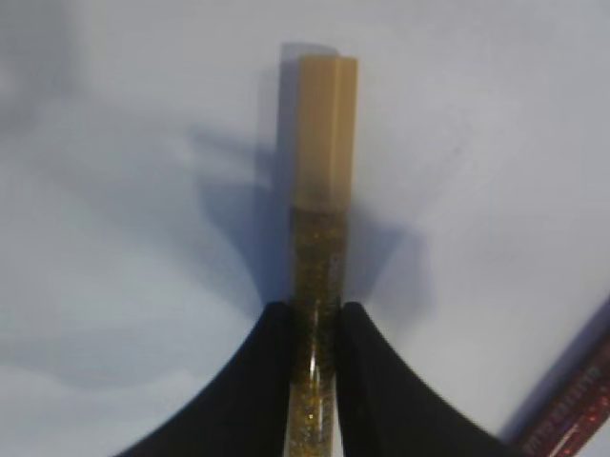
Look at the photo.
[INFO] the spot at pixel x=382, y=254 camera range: 4.7 inches
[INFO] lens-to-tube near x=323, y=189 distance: 4.0 inches
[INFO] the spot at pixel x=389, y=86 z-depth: 4.1 inches
